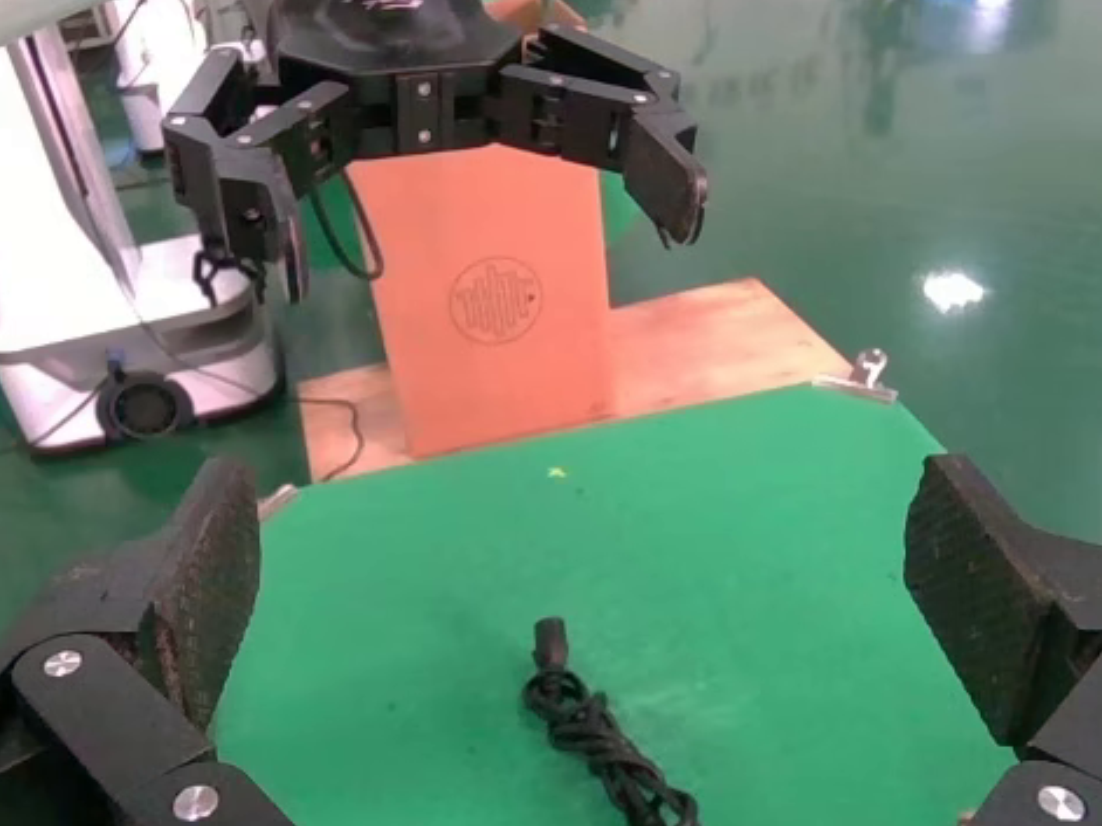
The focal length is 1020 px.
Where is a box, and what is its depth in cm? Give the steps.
Pixel: (485, 216)
Edge pixels: (379, 312), (604, 267)
Apparent size = sqrt((604 - 379)^2 + (312 - 267)^2) = 229 px
Physical size: about 18.6 cm
Depth = focal length * physical size / apparent size = 1020 * 18.6 / 229 = 82.8 cm
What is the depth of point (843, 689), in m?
0.635
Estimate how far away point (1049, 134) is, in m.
1.295
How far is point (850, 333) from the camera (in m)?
0.979
